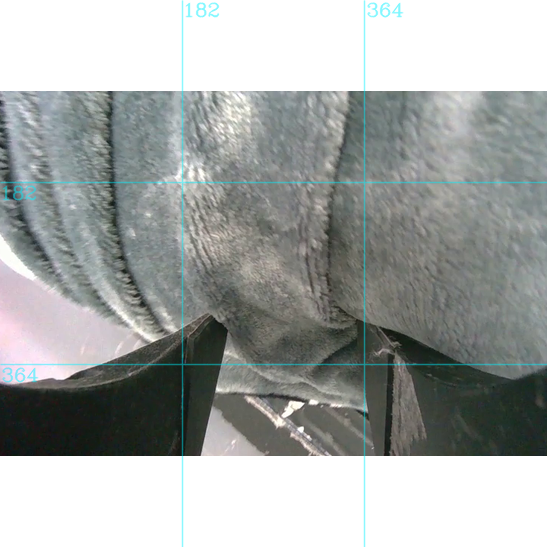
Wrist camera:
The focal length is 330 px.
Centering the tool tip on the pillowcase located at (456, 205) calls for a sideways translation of 4.5 cm to the right.
